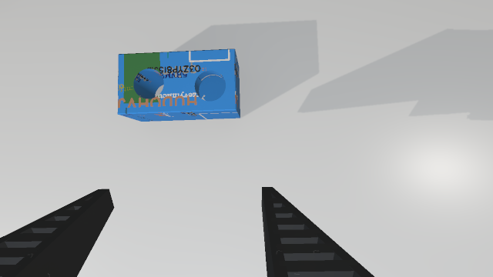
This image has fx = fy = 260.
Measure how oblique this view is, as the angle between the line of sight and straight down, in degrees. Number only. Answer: 5
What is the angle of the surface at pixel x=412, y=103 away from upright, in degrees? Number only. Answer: 90
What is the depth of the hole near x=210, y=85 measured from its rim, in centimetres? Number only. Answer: 1.0
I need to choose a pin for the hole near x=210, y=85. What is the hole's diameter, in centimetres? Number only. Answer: 1.7
